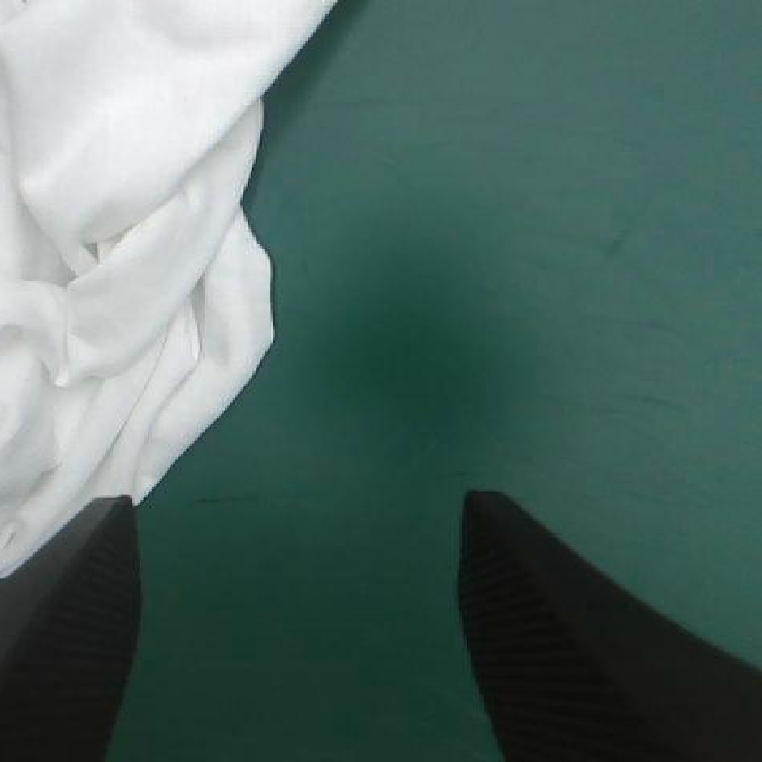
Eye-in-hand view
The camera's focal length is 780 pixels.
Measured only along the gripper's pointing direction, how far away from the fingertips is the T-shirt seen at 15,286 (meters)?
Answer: 0.107 meters.
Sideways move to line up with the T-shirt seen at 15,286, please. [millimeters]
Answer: Left: 76 millimeters.
